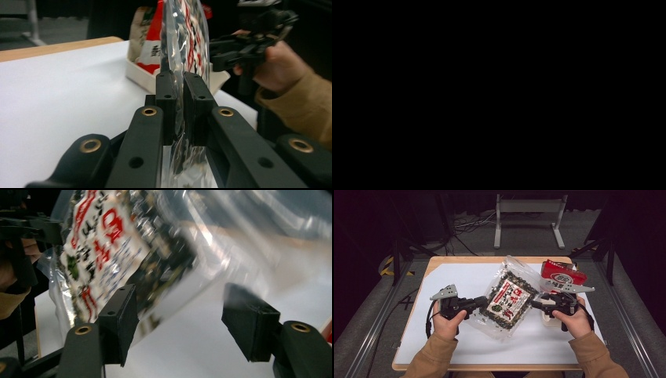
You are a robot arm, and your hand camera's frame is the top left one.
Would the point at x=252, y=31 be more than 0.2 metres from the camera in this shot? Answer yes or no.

yes

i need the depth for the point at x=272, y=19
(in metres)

Maybe 0.265 metres.

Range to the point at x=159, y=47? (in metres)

That's 0.388 metres.

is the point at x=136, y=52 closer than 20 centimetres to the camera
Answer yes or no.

no

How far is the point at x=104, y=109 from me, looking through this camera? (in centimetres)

Approximately 32.4 centimetres.

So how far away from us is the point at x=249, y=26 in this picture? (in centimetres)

I'd say 29.4 centimetres.

